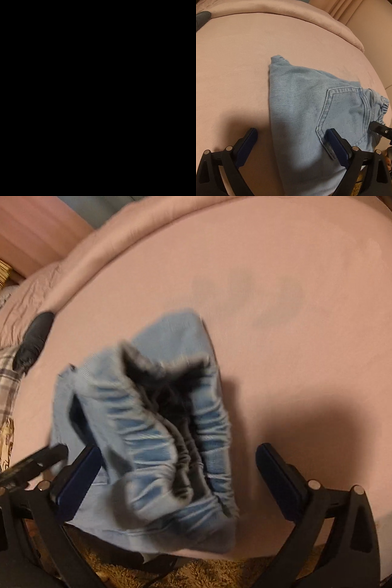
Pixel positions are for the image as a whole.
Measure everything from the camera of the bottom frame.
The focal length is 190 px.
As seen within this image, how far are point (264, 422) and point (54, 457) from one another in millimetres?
210

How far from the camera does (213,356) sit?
6.15 inches

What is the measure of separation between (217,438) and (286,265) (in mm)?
202

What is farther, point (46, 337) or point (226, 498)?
point (46, 337)

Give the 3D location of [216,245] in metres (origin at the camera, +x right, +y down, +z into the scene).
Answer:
(0.039, -0.235, 0.227)

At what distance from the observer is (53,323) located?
0.53 m

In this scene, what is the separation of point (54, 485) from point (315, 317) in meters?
0.21

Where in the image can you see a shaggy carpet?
(210,573)

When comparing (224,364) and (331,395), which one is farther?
(224,364)

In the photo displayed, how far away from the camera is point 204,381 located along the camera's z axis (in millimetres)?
128

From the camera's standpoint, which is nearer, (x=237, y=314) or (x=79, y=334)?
(x=237, y=314)

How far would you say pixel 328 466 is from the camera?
9.5cm

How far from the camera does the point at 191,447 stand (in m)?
0.12

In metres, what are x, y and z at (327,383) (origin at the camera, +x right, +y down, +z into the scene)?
(0.095, -0.006, 0.108)

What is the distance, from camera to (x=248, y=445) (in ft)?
0.41

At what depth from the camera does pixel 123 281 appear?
32.7cm

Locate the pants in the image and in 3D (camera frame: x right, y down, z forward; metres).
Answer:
(155, 425), at (-0.020, 0.017, 0.089)

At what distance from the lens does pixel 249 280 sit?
0.17 metres

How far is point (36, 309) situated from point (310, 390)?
118.7 centimetres
